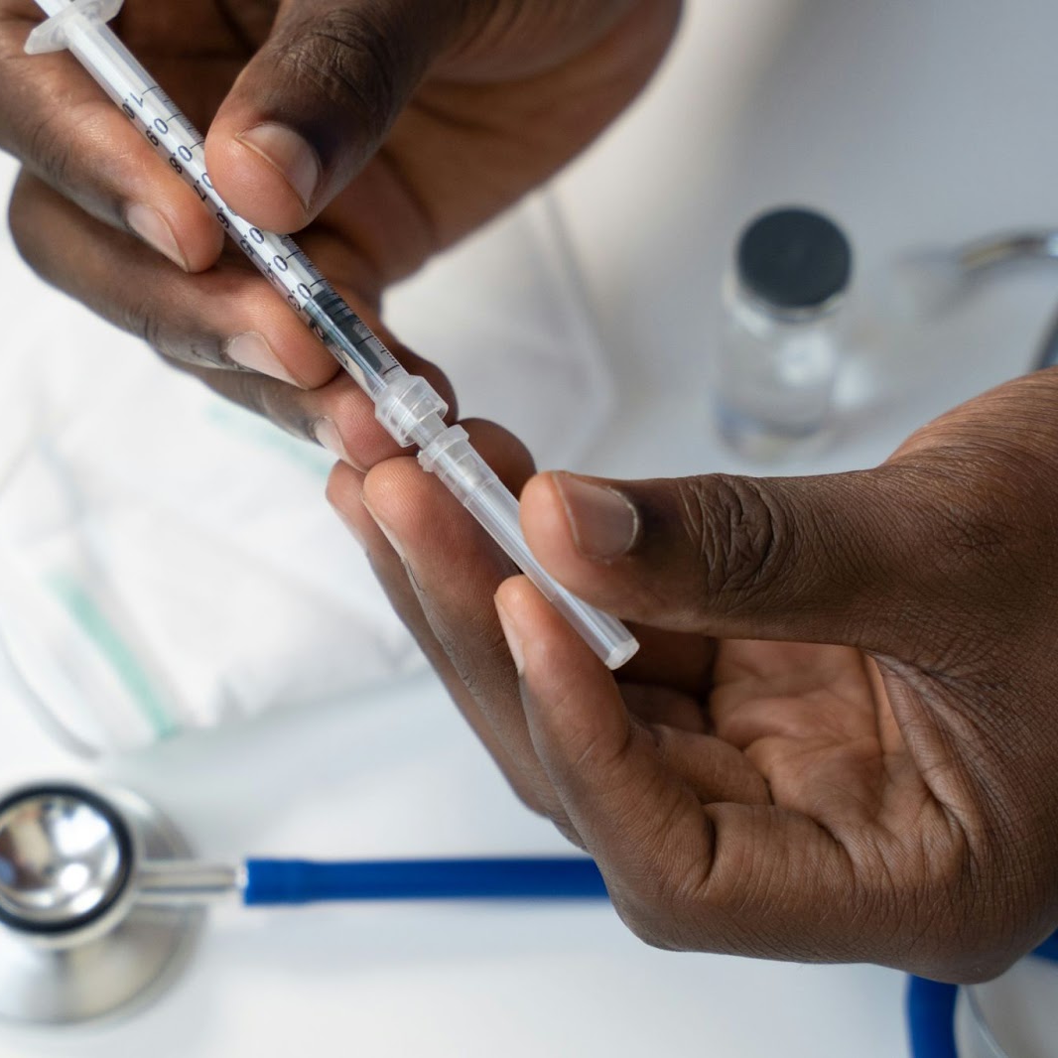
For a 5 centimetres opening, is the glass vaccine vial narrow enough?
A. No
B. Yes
B
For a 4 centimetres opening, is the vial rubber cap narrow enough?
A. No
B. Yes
B
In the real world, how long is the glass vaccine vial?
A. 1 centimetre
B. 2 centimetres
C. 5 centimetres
C
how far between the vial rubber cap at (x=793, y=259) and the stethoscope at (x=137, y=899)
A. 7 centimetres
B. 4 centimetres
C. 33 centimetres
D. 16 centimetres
D
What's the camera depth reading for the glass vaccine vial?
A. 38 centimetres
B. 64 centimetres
A
